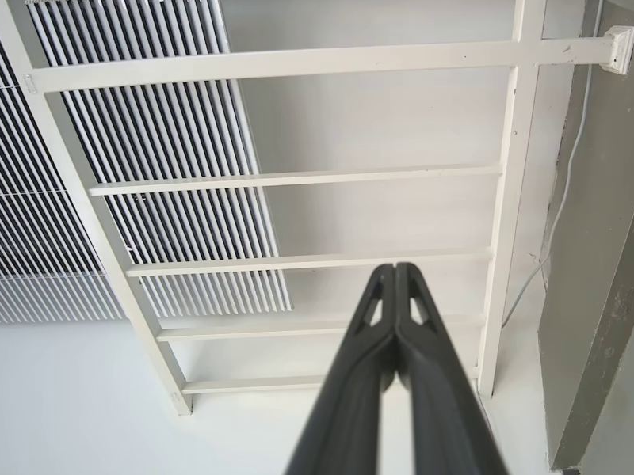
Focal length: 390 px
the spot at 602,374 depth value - 74.7 centimetres
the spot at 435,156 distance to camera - 95.7 centimetres
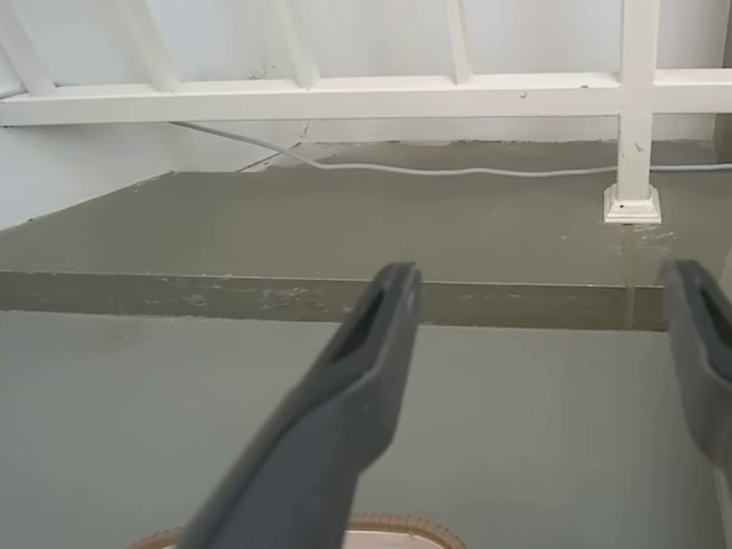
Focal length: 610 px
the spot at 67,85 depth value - 95.7 centimetres
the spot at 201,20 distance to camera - 99.5 centimetres
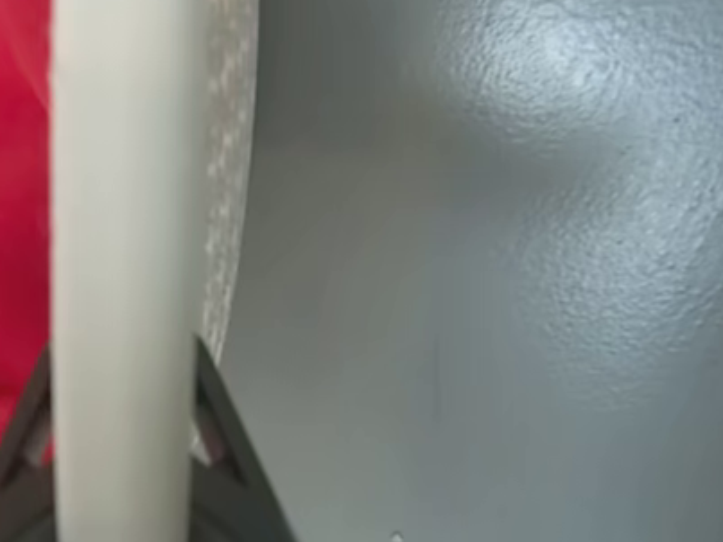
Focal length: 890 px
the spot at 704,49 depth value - 19.4 centimetres
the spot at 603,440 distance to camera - 21.5 centimetres
